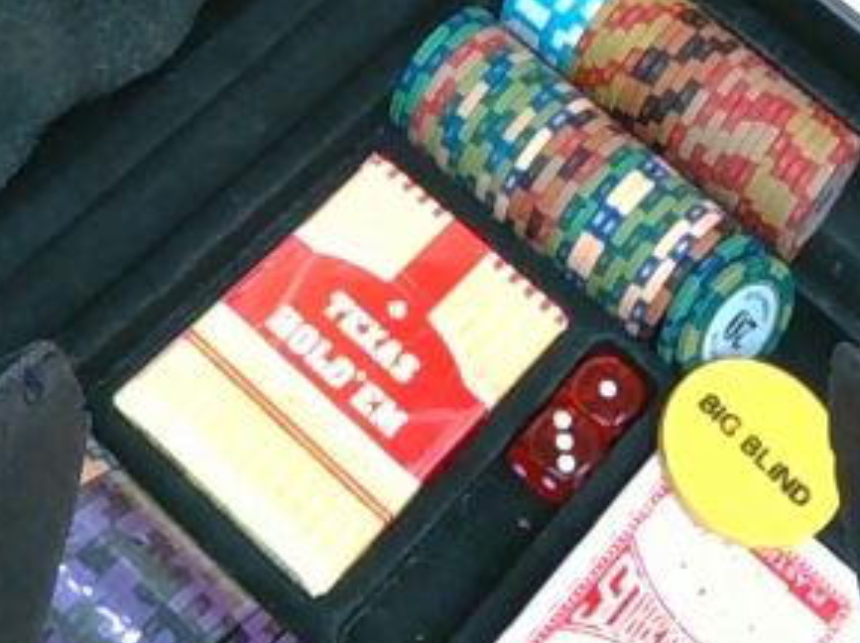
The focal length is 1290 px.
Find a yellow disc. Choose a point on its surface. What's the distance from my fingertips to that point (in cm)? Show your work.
Where the fingertips would meet: pixel (451, 379), depth ≈ 14.9 cm
Yellow disc: pixel (742, 427), depth ≈ 31.4 cm
Ahead = object depth − fingertip depth = 31.4 − 14.9 = 16.5 cm
Right of the fingertips ≈ 7.1 cm
Down from the fingertips ≈ 3.3 cm
Total distance = √(ahead² + right² + down²) = √(16.5² + 7.1² + 3.3²) = 18.3 cm
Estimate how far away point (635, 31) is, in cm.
34.0
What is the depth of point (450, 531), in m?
0.315
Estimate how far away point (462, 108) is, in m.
0.324
